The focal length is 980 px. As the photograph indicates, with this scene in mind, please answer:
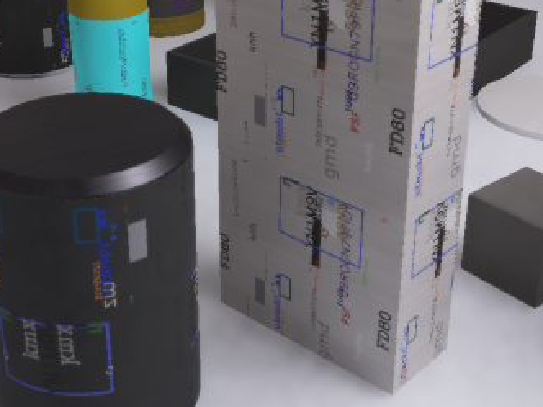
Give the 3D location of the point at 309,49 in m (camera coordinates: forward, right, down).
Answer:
(0.336, 0.013, -0.053)

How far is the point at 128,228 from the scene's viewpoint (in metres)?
0.299

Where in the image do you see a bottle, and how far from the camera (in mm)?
(108,8), 516 mm

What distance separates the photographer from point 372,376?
378 mm

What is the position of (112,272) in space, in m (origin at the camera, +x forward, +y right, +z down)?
(0.304, -0.049, 0.021)

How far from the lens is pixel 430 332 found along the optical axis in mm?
383

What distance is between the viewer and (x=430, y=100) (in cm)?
32.3

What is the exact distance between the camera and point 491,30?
2.247 feet

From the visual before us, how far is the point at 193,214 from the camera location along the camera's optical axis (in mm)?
330

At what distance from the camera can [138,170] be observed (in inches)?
11.67

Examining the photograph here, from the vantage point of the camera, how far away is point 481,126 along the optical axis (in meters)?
0.583
